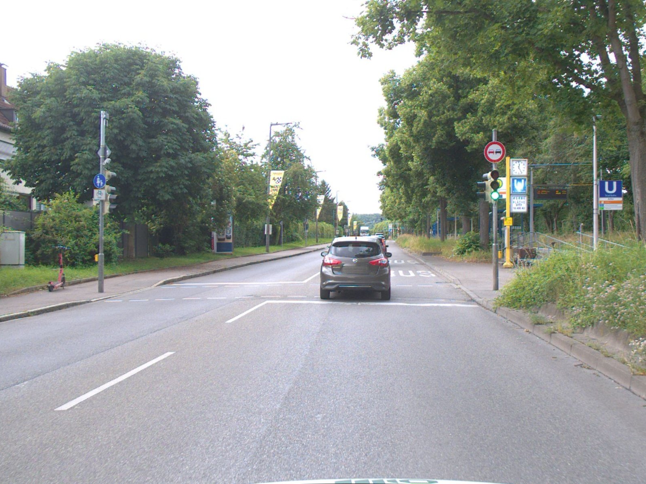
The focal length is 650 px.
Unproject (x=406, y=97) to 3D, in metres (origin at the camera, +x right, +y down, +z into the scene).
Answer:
(4.37, -7.17, 33.79)

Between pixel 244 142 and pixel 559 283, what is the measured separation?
1577 inches

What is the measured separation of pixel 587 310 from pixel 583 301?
0.38 metres

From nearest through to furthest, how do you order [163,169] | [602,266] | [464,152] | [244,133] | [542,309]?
1. [602,266]
2. [542,309]
3. [163,169]
4. [464,152]
5. [244,133]

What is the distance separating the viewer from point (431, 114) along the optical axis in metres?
32.7

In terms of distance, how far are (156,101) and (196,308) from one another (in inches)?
702

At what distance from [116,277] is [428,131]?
16.1 meters

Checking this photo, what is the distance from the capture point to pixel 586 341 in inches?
340

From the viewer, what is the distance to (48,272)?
2258 cm

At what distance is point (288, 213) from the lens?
74.2 m

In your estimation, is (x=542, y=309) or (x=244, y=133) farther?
(x=244, y=133)

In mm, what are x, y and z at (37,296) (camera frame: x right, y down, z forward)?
(-7869, 1432, 18388)

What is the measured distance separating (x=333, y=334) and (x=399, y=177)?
1343 inches

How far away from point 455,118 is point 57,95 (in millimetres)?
18408

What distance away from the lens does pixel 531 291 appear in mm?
12447

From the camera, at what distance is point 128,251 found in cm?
3245

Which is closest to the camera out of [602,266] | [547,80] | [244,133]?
[602,266]

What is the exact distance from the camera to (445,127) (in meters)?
32.3

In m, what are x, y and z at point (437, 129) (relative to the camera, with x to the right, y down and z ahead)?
(5.67, -5.32, 32.10)

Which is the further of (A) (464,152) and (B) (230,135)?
(B) (230,135)

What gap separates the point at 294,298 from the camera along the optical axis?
16.4m

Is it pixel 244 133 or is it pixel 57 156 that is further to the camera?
pixel 244 133

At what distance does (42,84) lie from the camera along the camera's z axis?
2955cm
